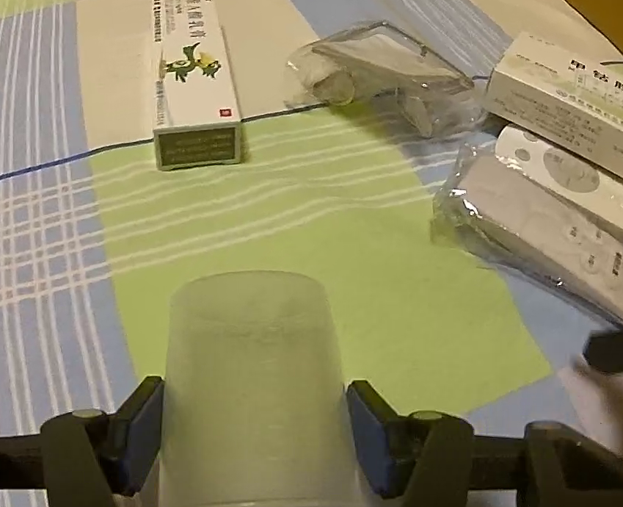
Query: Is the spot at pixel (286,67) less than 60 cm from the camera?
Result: Yes
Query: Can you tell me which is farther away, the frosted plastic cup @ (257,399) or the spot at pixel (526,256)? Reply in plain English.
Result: That's the spot at pixel (526,256).
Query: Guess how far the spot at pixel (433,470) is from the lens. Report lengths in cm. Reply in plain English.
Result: 8.0 cm.
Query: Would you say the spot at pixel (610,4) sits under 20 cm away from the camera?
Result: No
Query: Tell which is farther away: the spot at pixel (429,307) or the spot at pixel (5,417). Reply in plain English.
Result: The farther one is the spot at pixel (429,307).
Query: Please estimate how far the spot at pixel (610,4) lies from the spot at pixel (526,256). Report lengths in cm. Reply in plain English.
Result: The distance is about 27.9 cm.
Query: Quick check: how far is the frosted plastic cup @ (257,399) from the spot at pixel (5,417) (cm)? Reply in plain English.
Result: Around 9.6 cm.
